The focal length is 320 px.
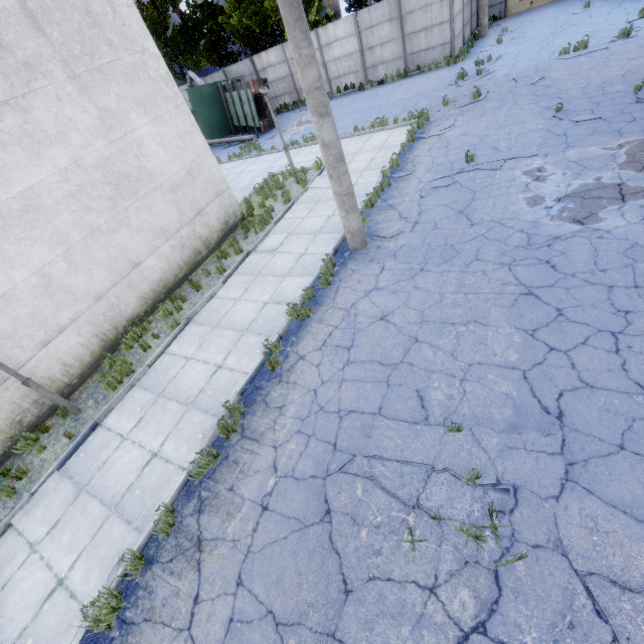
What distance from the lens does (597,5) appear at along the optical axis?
17.4 meters

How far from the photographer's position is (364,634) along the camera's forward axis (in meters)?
3.35

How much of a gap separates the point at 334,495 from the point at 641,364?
4480mm

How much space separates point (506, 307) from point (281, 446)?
4.54 metres

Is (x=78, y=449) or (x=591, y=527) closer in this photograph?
(x=591, y=527)

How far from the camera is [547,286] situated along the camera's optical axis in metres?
5.70

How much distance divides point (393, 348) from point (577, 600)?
12.1 ft

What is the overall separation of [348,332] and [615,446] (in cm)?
415

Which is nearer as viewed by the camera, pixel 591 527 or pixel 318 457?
pixel 591 527

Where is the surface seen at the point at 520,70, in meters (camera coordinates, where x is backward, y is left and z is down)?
(-14.05, -8.67, -10.95)

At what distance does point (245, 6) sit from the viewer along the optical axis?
75.7 feet

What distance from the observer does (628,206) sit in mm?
6406

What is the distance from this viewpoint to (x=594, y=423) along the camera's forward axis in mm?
4035

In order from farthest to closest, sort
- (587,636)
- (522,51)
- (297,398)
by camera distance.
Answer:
(522,51) → (297,398) → (587,636)

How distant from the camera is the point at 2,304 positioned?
22.1 feet

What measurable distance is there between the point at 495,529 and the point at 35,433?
893cm

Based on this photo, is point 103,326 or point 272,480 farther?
point 103,326

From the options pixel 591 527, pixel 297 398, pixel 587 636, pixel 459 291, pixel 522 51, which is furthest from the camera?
pixel 522 51

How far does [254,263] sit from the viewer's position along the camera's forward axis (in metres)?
9.71

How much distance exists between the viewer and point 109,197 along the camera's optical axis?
8.22 m

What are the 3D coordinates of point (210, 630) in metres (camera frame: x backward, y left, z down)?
(-3.82, 1.32, 3.66)

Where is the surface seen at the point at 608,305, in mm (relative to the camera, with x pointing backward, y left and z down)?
(-5078, -4515, -262)

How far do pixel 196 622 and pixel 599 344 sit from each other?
6.53 m
